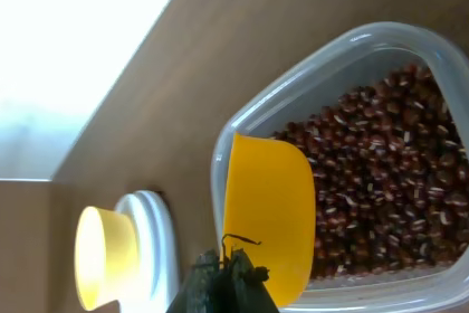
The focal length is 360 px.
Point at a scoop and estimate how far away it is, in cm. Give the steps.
Position in the image: (269, 207)
Opposite edges: (225, 218), (314, 223)
Size in the image = √((314 - 225)² + (223 - 218)²) = 89 px
Actual size ≈ 3.1 cm
Depth = focal length · actual size / size in the image = 360 · 3.1 / 89 = 12.5 cm
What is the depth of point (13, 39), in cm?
56.4
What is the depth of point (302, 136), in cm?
21.9
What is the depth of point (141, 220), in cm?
43.1
